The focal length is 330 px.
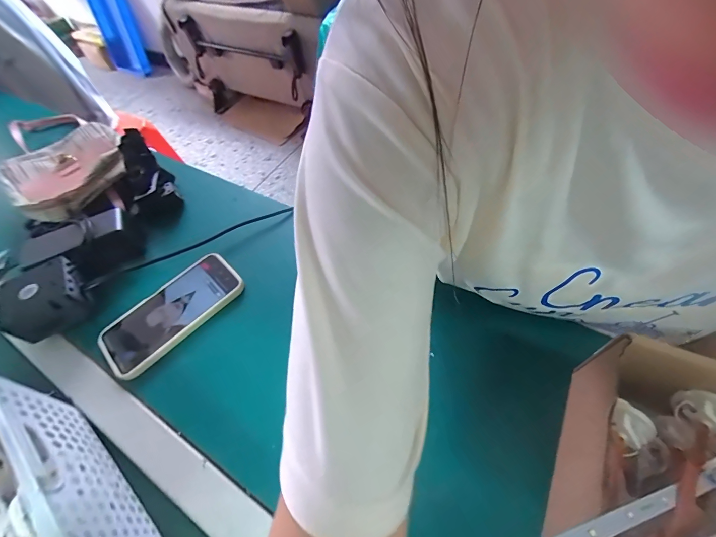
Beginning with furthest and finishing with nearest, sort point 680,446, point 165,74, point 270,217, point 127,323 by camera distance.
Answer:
point 165,74 > point 270,217 > point 127,323 > point 680,446

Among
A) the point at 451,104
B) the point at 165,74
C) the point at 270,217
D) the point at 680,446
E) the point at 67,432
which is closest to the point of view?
the point at 451,104

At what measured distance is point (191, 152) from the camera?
180.4cm

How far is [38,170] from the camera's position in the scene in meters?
0.542

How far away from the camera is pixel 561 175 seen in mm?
166

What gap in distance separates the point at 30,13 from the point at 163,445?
1.302m

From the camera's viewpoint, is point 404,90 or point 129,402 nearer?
point 404,90

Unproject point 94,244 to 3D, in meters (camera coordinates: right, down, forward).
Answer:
(-0.328, -0.030, 0.415)

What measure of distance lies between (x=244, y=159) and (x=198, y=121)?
40.7 cm

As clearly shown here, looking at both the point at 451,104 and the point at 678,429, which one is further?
the point at 678,429

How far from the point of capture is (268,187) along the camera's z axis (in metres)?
1.613

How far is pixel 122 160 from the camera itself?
1.620 ft

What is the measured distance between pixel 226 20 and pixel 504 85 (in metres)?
1.698

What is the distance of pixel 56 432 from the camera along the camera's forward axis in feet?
0.951

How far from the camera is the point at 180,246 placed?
438 millimetres

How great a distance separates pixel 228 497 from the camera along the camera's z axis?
29.7 centimetres

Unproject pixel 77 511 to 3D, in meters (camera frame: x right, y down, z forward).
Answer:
(-0.199, 0.172, 0.236)

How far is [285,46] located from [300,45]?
97 millimetres

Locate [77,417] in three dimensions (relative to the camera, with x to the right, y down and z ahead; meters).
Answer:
(-0.289, 0.154, 0.343)

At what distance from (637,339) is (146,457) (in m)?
0.443

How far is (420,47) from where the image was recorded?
11.3 cm

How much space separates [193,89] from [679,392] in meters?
2.441
